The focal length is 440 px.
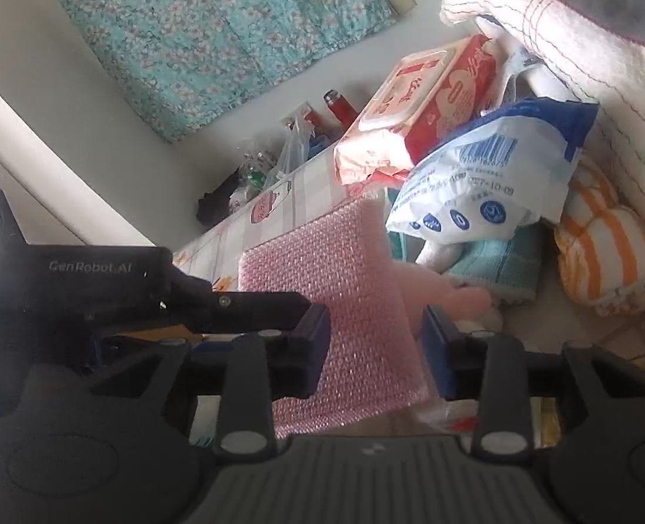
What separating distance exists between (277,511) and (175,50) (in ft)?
6.61

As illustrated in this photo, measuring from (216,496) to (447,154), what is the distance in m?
0.22

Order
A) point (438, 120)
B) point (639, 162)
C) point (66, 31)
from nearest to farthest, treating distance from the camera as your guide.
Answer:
point (639, 162) < point (438, 120) < point (66, 31)

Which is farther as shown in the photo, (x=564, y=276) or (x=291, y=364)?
(x=564, y=276)

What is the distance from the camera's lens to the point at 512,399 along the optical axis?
2.69 inches

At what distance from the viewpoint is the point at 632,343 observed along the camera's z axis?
0.584ft

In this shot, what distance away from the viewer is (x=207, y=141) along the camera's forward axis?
79.06 inches

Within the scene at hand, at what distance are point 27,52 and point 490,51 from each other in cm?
192.6

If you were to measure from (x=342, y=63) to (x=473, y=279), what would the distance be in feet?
5.66

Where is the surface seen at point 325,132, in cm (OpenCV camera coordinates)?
(0.6, -56.9, 190.7)

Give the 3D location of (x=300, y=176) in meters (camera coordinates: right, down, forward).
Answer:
(-0.030, -0.113, 0.585)

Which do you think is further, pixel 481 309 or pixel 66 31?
pixel 66 31

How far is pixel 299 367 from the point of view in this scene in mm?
98

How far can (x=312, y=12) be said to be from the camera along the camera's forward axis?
160.1 cm

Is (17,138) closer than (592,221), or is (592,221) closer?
(592,221)

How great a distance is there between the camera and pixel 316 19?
1621 mm

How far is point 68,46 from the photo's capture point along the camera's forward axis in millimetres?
1663

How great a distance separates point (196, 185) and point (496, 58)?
1868 millimetres

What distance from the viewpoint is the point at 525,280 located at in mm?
232

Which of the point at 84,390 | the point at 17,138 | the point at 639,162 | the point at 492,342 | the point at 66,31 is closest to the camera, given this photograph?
the point at 84,390

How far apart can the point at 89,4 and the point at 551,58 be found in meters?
2.06

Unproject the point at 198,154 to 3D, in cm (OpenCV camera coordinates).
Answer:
(-61.0, -50.8, 205.3)

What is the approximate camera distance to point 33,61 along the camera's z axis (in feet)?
4.83
